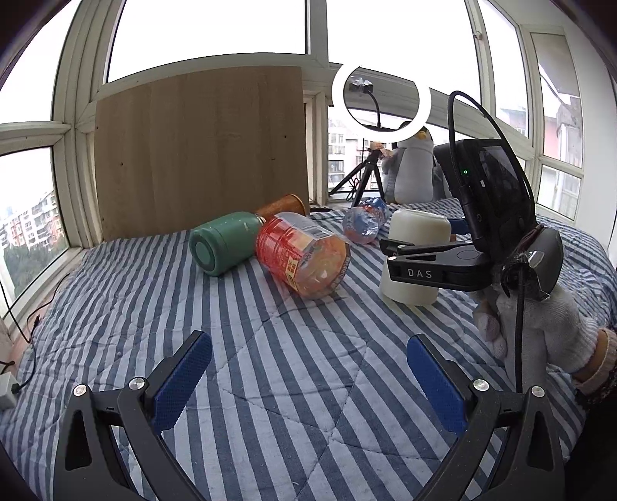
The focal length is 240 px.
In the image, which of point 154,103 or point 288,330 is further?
point 154,103

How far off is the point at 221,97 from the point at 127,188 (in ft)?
1.04

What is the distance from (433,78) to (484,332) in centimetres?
100.0

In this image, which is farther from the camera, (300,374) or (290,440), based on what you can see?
(300,374)

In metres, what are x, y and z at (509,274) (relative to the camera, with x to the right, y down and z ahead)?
(0.127, 0.007, 0.111)

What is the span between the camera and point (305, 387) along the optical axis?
172mm

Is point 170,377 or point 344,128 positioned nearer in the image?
point 170,377

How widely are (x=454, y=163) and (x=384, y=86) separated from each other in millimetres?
658

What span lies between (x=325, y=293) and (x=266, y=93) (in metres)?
0.50

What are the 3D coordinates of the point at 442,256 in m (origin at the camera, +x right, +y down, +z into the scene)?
(0.103, -0.005, 0.162)

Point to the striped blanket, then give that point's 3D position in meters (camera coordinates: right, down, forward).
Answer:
(270, 347), at (-0.037, 0.080, 0.212)

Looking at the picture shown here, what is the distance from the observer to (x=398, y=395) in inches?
6.27

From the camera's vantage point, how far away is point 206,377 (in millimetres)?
175

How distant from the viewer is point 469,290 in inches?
5.39

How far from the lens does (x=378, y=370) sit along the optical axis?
7.28 inches

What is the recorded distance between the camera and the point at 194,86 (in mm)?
401

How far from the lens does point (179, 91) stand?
39.3 centimetres

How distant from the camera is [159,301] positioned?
0.873ft
